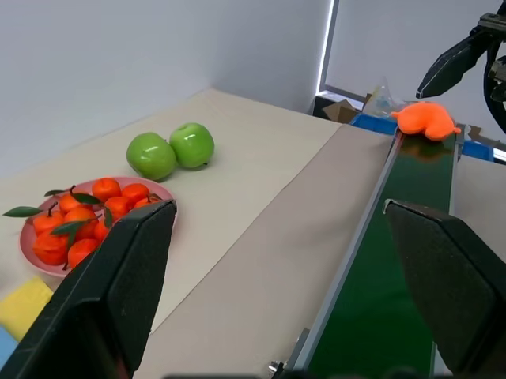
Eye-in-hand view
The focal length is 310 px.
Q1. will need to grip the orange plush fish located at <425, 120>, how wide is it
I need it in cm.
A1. Around 8.0 centimetres

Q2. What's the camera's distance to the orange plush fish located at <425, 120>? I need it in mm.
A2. Around 522 millimetres

